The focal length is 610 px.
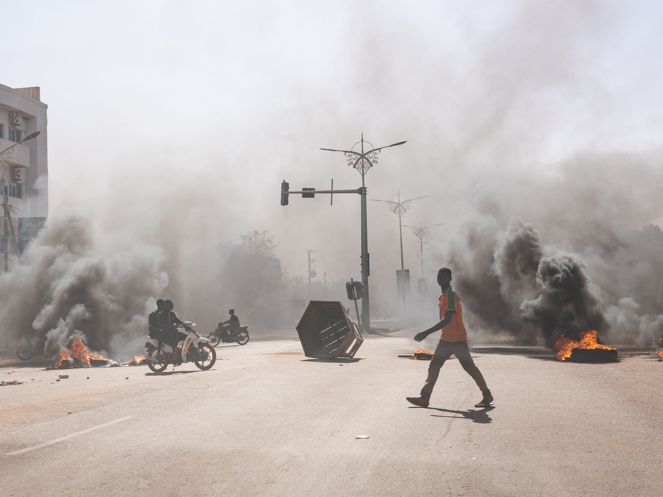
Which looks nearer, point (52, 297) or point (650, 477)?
point (650, 477)

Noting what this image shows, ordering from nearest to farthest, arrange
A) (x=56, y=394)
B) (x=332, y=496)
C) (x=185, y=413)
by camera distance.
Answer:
1. (x=332, y=496)
2. (x=185, y=413)
3. (x=56, y=394)

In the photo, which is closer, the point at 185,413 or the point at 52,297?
the point at 185,413

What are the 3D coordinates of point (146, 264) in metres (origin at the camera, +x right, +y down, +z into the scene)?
(-8.37, 0.73, 27.38)

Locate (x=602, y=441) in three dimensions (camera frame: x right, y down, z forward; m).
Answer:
(2.56, 1.82, 5.71)

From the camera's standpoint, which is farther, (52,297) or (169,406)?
(52,297)

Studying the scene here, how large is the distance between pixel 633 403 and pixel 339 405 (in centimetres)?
385

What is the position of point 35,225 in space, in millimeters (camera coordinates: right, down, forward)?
(-15723, -1238, 32278)

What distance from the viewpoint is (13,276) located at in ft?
85.0

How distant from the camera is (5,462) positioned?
16.9ft

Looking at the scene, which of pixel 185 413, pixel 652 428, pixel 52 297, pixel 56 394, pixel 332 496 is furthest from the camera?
pixel 52 297

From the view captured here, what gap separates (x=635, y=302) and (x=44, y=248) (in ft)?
84.2

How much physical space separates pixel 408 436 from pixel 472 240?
2103cm

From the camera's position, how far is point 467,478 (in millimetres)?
4465

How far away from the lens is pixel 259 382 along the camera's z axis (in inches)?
426

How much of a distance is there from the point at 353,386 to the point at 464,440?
15.2ft

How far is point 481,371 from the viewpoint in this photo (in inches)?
507

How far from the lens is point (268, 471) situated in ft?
15.4

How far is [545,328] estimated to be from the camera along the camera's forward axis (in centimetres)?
1874

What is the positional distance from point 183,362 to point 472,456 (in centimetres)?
986

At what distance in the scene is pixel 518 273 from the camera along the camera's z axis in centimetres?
2285

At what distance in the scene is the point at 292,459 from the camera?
508 cm

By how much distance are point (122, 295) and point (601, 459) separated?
23.2 m
